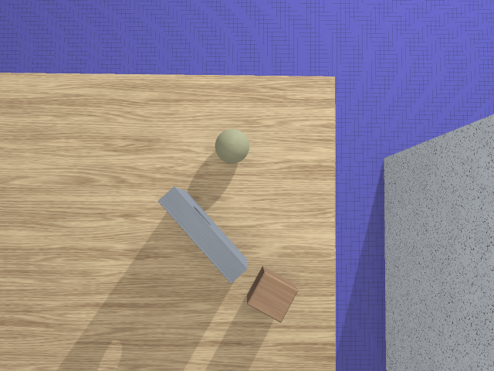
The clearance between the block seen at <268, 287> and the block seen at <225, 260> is 2 cm.
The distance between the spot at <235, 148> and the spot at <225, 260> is 14 cm.
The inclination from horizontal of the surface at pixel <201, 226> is 0°.
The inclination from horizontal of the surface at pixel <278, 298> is 0°.
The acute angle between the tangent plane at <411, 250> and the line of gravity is 0°.
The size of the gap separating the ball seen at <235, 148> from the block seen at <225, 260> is 6 cm.
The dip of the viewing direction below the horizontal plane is 86°.
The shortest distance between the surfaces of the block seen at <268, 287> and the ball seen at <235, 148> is 13 cm.
